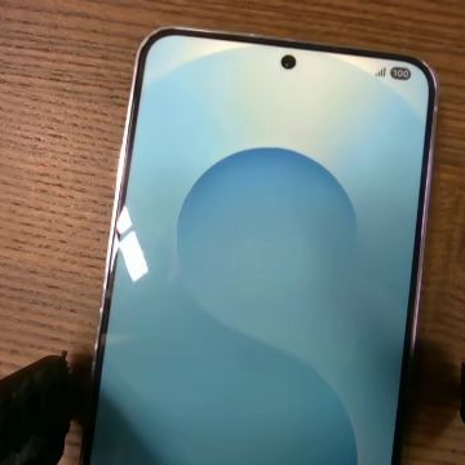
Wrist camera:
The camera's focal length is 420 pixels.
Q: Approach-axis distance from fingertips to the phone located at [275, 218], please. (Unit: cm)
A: 2.0cm
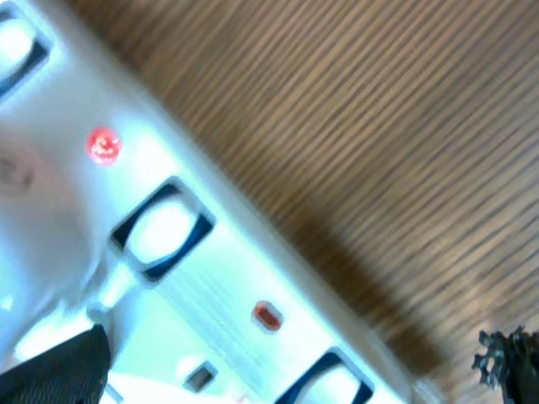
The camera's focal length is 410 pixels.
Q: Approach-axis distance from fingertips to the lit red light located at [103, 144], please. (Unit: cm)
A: 1.6cm
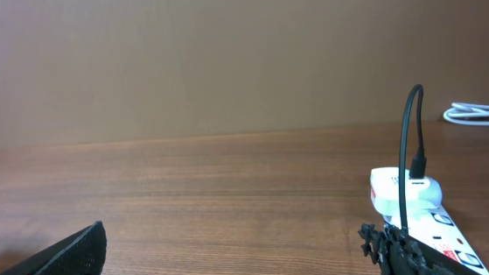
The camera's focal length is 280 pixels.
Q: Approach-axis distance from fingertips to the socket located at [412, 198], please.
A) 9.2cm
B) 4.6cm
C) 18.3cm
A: C
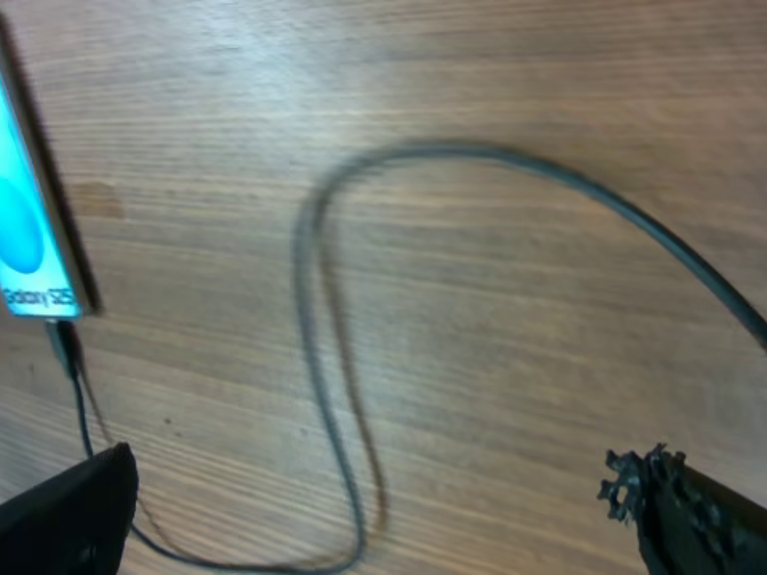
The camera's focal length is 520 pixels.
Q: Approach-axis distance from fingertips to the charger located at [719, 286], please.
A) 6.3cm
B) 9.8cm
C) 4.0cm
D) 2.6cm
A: A
